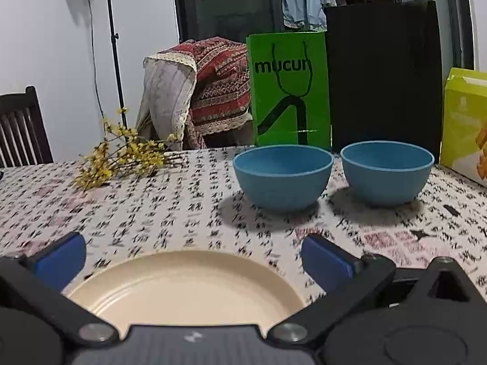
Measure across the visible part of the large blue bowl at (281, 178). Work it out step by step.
True size: about 12.9 cm
Edge pixels: (237, 178), (328, 178)
Apparent size = 328 - 237 = 91 px
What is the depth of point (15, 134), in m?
1.205
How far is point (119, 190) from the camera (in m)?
0.651
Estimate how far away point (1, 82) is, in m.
1.166
